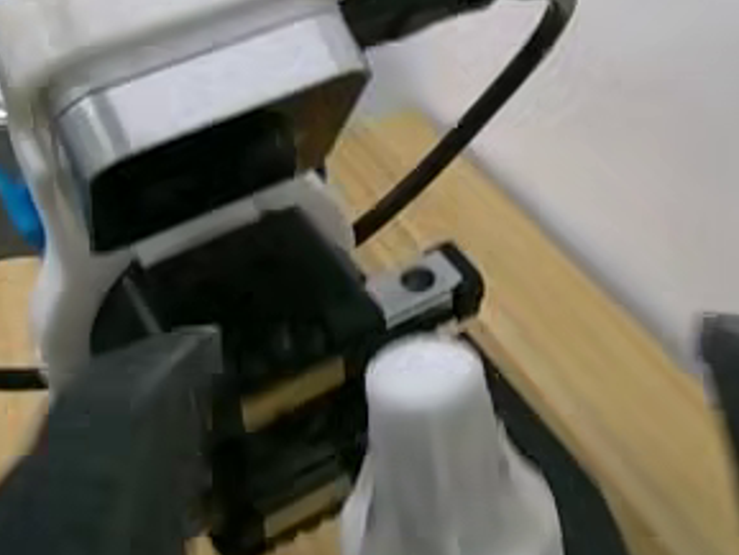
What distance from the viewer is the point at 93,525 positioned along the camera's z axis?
7.1 cm

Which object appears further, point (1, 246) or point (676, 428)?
point (676, 428)

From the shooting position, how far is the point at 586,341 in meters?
0.427

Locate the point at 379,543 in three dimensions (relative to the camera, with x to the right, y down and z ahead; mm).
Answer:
(1, 29, 108)

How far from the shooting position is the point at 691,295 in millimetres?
396

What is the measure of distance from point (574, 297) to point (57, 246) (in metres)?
0.313

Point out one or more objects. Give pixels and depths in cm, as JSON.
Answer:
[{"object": "white cap", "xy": [441, 497], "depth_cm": 10.3}]

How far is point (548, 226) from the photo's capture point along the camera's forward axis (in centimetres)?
50.0

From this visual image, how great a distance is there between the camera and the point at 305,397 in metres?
0.161

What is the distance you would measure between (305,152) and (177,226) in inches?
0.94

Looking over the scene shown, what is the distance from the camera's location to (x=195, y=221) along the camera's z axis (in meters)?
0.162

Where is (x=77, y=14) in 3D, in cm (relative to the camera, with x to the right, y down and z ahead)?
(-3.8, -3.4, 12.7)

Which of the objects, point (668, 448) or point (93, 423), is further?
point (668, 448)

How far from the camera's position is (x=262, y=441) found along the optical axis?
0.165 meters

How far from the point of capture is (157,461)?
0.270ft

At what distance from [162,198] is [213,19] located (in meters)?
0.030

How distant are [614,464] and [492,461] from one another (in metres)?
0.283
